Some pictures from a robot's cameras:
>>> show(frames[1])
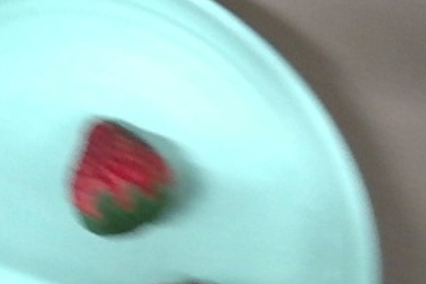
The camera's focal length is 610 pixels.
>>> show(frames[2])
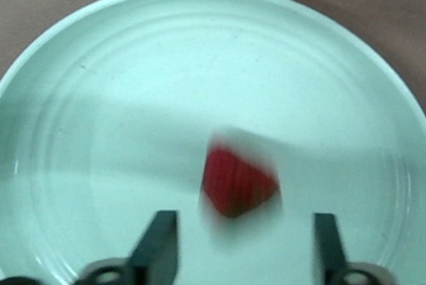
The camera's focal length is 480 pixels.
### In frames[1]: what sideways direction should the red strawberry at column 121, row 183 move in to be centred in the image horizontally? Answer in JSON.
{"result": "right"}

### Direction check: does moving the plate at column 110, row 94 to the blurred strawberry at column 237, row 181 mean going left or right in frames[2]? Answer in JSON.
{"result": "right"}

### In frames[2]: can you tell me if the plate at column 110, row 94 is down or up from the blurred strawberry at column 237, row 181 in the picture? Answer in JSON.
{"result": "up"}

